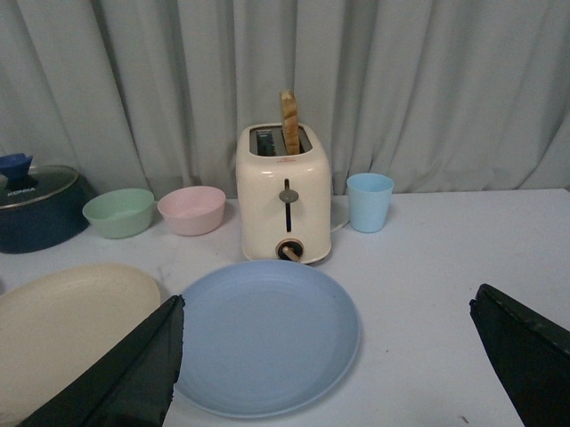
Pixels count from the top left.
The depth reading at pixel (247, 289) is 19.3 inches.
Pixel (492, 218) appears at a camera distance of 25.2 inches.
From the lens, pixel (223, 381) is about 14.5 inches away.
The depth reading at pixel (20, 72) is 22.5 inches.
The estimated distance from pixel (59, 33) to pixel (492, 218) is 30.7 inches.
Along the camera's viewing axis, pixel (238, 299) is 18.6 inches out.
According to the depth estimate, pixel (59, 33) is 20.9 inches from the camera.
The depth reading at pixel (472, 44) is 22.2 inches.
